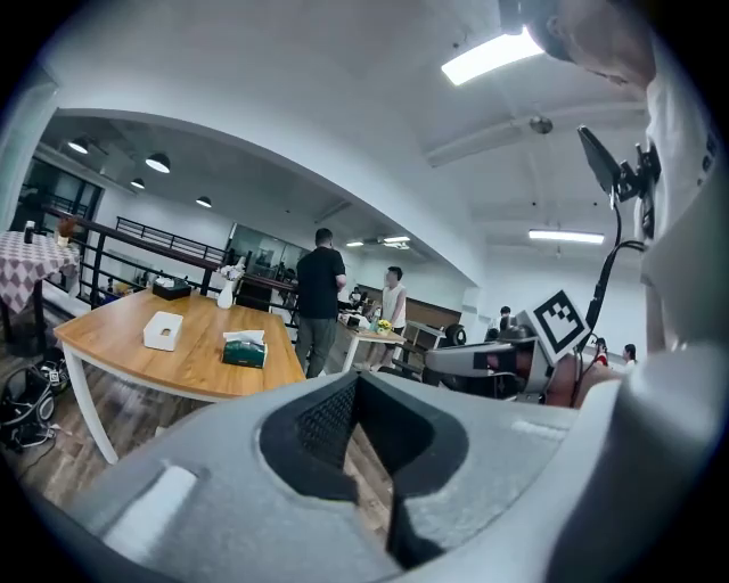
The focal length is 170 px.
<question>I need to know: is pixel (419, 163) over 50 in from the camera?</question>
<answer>yes</answer>
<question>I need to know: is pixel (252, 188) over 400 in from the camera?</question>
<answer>no</answer>
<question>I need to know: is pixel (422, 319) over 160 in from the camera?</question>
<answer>yes</answer>
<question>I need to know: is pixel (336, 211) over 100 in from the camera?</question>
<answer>yes</answer>
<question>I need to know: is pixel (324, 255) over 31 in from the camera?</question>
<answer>yes</answer>
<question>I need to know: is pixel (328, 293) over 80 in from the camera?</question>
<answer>no</answer>
